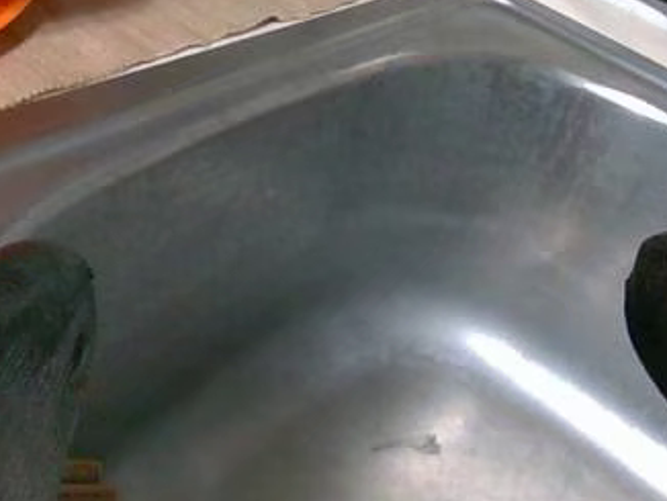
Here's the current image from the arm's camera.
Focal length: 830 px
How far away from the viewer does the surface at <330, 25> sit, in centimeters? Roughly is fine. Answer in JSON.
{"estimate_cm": 36}

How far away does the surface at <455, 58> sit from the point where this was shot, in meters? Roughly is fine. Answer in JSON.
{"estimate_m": 0.38}

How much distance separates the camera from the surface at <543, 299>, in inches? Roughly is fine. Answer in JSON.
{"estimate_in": 18}

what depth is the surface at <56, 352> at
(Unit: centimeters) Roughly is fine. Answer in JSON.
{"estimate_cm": 8}

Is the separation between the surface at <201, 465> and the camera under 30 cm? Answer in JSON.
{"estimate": false}

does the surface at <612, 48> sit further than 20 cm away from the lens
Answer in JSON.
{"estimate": true}

